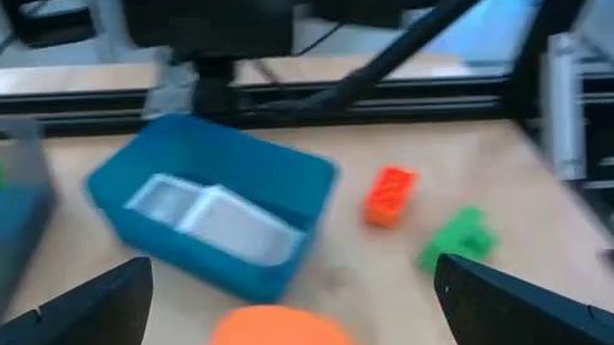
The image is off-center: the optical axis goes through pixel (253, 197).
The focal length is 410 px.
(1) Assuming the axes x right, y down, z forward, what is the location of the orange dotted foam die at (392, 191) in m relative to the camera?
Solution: (0.131, -0.006, 0.385)
